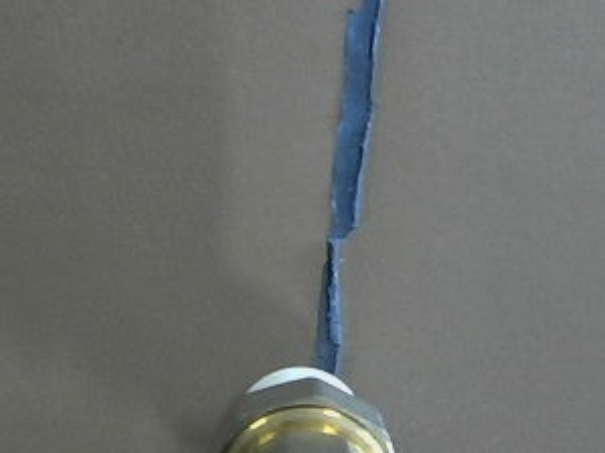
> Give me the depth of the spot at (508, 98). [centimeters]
24.3 centimeters
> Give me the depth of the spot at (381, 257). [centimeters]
24.3 centimeters
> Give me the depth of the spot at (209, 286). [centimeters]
23.7 centimeters
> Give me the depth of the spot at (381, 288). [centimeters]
24.4 centimeters
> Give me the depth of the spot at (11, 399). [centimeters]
23.3 centimeters
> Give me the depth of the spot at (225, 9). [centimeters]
22.9 centimeters
